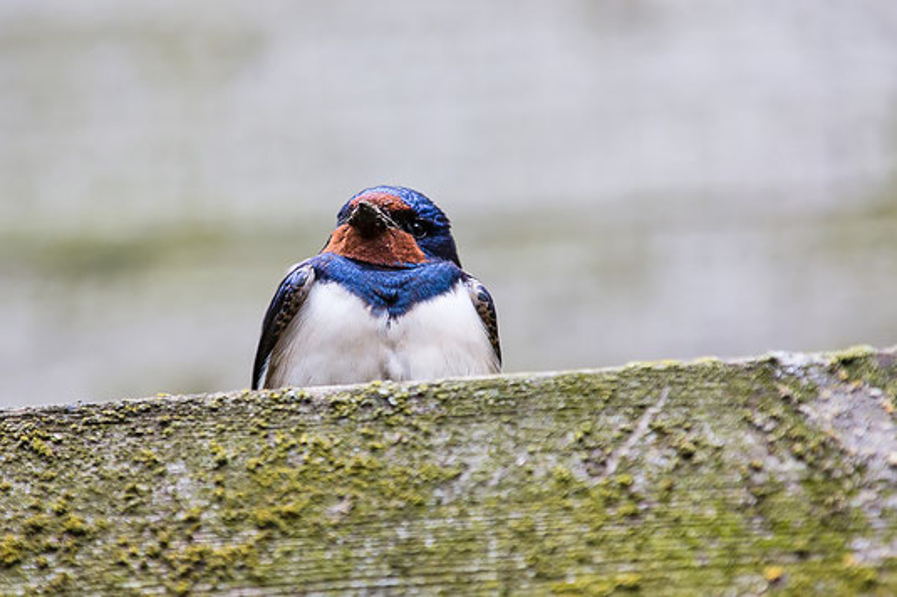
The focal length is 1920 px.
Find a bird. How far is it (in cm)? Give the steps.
Location: (379, 302)
Endpoints: (259, 344), (468, 274)
Apparent span = sqrt((468 - 259)^2 + (344 - 274)^2) = 220 px
Real span ≈ 4.4 cm
Distance = focal length * real span / apparent span = 1920 * 4.4 / 220 = 38.4 cm
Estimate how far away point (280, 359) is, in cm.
38.1
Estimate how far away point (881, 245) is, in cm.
44.0
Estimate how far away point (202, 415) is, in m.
0.26
